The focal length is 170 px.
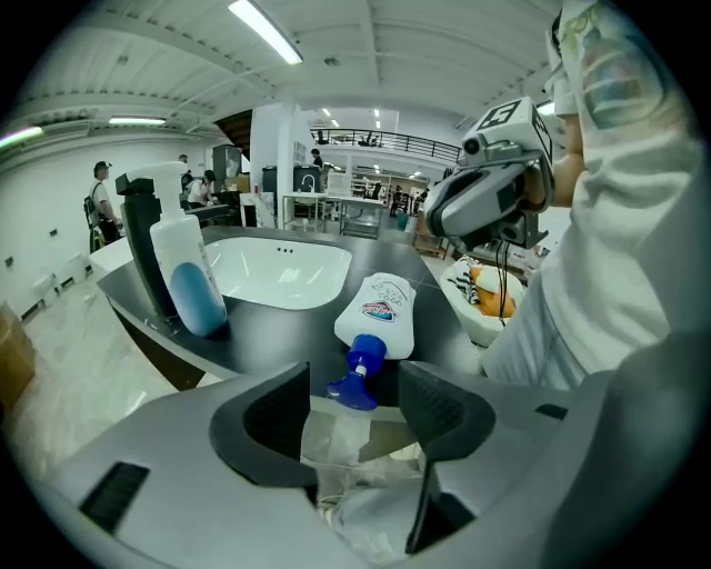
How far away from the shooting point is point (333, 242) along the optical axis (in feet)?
1.601

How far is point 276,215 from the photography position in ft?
10.284

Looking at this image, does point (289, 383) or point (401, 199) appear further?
point (401, 199)

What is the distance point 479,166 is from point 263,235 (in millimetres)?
577

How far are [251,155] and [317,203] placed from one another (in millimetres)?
2039

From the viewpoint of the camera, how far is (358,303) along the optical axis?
0.589 ft

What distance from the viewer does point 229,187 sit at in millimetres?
2970

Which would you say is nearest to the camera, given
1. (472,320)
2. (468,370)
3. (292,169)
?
(468,370)

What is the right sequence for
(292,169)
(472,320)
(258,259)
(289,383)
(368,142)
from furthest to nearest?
1. (368,142)
2. (292,169)
3. (472,320)
4. (258,259)
5. (289,383)

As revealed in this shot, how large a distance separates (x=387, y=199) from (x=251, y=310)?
15.782 feet

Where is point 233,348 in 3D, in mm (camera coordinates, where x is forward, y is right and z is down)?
(143, -124, 68)

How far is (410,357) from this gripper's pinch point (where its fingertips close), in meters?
0.080

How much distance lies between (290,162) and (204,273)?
3648mm

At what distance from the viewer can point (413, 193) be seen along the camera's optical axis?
4160 millimetres

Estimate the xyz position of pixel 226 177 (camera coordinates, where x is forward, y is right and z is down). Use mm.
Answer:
(3018, -3069, -2497)

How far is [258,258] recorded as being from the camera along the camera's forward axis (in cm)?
46.3

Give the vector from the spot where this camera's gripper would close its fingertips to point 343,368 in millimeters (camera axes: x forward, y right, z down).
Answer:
(36, -19, 27)

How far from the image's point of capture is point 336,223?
11.109 ft

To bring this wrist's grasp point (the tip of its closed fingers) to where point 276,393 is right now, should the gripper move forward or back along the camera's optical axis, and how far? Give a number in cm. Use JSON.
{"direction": "back", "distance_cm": 5.1}

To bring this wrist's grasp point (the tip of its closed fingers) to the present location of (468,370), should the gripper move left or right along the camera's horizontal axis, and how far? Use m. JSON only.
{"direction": "right", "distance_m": 0.116}

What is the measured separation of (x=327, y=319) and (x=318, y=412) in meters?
0.104

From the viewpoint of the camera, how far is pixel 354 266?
35.7cm

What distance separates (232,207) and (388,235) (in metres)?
3.423

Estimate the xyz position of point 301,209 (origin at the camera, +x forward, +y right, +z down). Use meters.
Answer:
(3.101, -1.065, -1.445)

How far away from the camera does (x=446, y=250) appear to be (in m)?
2.895

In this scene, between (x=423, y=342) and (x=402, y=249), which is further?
(x=402, y=249)
